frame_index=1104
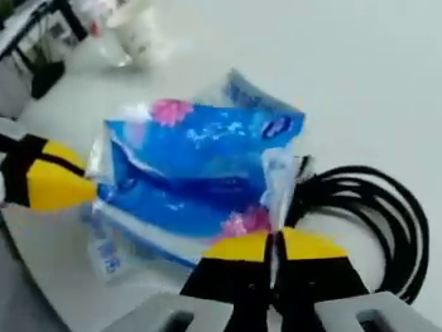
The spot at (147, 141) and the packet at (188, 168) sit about 1.5 inches from each other.
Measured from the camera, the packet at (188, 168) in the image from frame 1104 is 6.1 inches away.
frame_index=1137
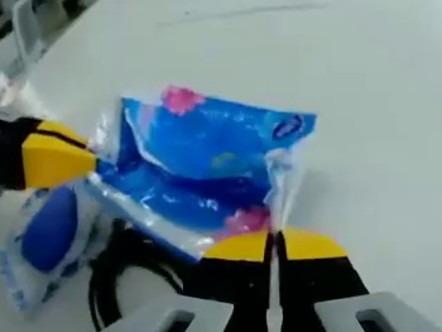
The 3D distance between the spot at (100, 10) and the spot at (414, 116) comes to 31.7 inches.
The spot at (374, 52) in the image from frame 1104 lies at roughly 8.7 inches from the camera.
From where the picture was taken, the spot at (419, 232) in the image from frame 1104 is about 5.3 inches away.
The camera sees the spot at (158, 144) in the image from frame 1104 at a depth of 6.6 inches.
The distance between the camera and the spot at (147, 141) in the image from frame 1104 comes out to 6.7 inches.
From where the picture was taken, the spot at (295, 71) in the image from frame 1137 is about 9.9 inches away.
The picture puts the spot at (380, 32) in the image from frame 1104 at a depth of 9.1 inches.
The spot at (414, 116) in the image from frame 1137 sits 7.1 inches from the camera.
